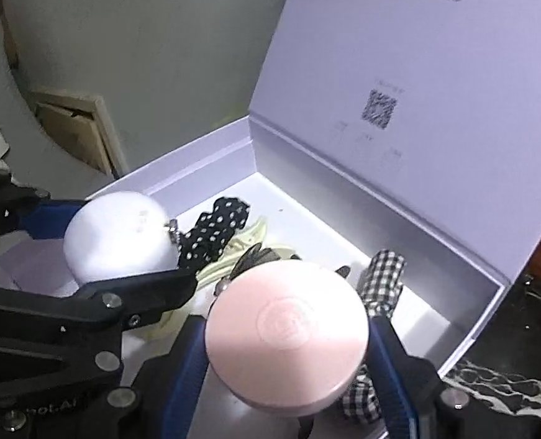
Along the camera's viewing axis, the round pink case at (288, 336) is 10.9 centimetres out.
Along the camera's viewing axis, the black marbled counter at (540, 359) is 18.3 centimetres out.
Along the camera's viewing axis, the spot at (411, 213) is 20.0 centimetres out.
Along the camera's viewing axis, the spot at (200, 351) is 11.0 centimetres out.
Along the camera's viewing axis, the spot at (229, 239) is 24.0 centimetres out.
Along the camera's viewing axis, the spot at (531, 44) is 13.7 centimetres out.
